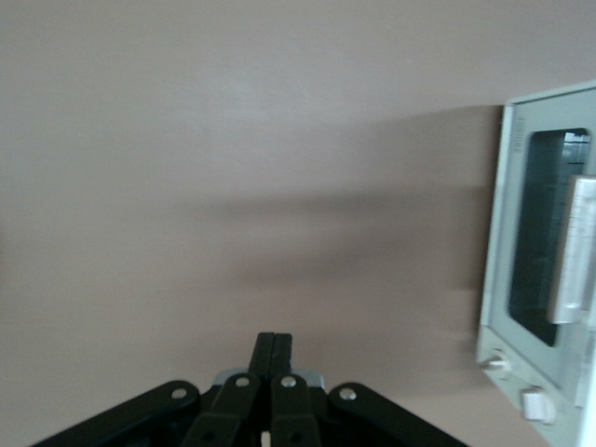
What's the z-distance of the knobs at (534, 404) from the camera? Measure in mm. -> 375mm.
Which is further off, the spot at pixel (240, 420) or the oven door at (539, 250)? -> It's the oven door at (539, 250).
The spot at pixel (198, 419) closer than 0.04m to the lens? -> no
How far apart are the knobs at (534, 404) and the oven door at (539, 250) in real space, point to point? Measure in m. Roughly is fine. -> Just about 0.16m.
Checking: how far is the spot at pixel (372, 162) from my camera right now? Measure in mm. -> Estimated at 474mm.
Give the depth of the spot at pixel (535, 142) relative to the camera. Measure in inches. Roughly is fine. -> The spot at pixel (535, 142) sits about 16in away.
